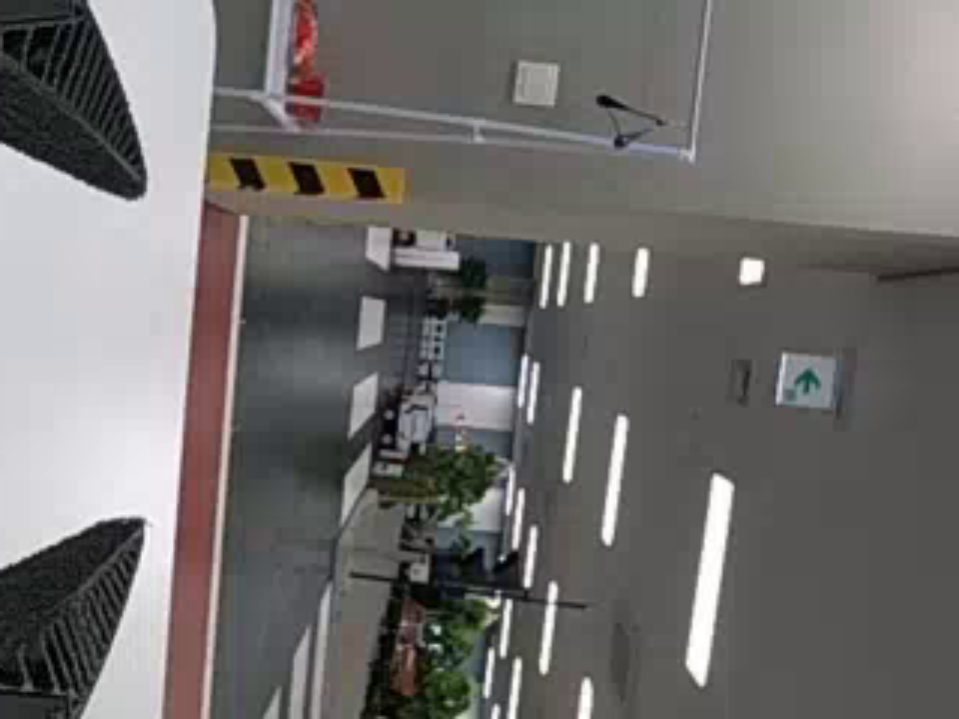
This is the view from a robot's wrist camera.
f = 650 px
width of the small white label near 810,369	23 cm.
depth reading for the small white label near 810,369	275 cm.
